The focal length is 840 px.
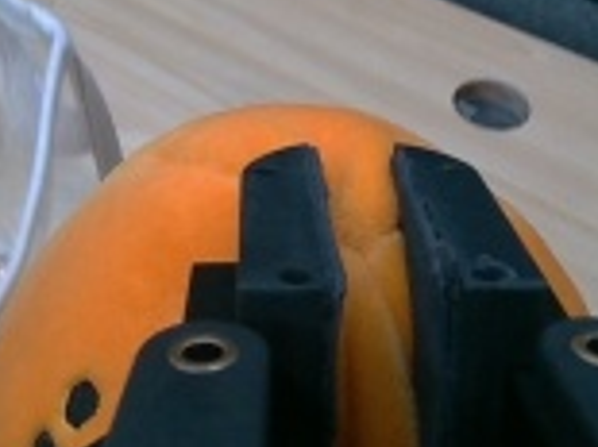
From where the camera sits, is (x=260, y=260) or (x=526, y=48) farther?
(x=526, y=48)

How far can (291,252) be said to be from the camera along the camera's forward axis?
0.083 meters

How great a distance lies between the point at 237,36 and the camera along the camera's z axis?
569 mm

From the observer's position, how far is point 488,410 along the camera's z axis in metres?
0.080

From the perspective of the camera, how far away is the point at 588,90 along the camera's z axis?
552 millimetres

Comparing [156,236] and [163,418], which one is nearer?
[163,418]

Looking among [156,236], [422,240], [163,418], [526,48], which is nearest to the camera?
[163,418]

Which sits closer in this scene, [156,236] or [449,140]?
[156,236]

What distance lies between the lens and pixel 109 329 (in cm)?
10.6

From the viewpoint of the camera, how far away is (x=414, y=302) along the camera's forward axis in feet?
0.296

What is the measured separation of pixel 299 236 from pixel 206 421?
27 millimetres

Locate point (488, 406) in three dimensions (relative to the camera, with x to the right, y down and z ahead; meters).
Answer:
(0.017, 0.017, 0.080)

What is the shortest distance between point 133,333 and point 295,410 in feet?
0.103

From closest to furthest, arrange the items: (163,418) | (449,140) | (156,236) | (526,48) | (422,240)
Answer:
(163,418) < (422,240) < (156,236) < (449,140) < (526,48)

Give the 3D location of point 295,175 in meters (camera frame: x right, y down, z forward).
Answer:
(-0.001, -0.006, 0.100)

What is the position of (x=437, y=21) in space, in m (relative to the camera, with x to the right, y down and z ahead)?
(0.099, -0.146, 0.594)

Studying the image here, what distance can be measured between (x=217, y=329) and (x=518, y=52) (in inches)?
21.28

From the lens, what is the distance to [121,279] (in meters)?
0.111

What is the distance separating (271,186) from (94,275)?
3.5cm

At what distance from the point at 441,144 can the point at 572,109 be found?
9.6cm

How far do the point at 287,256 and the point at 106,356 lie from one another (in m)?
0.034

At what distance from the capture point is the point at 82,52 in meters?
0.550

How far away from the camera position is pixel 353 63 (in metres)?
0.557
